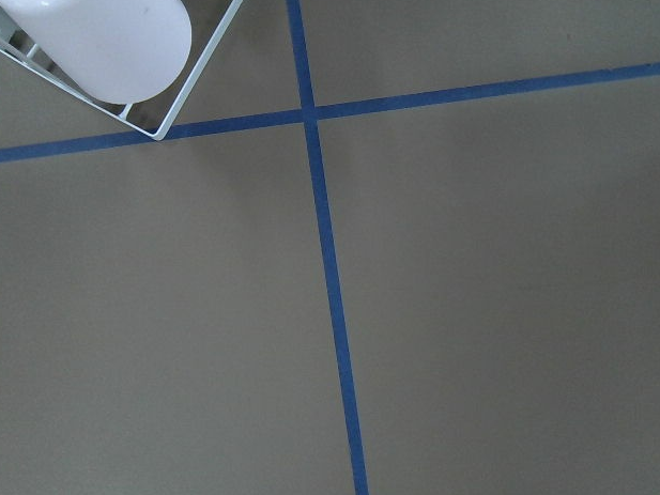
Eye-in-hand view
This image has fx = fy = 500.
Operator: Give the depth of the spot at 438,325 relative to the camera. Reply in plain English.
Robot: Relative to the camera, the spot at 438,325 sits at a depth of 37.8 cm.
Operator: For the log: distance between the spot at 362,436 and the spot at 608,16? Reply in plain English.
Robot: The segment joining the spot at 362,436 and the spot at 608,16 has a length of 37.4 cm.
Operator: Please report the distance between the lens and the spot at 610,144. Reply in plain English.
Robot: The camera sees the spot at 610,144 at a depth of 38.5 cm.
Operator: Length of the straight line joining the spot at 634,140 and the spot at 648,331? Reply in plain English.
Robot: As the crow flies, the spot at 634,140 to the spot at 648,331 is 15.0 cm.
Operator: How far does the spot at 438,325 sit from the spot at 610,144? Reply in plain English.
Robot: The spot at 438,325 lies at a distance from the spot at 610,144 of about 19.3 cm.
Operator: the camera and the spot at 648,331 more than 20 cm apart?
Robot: yes
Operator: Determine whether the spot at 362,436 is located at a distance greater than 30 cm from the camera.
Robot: yes
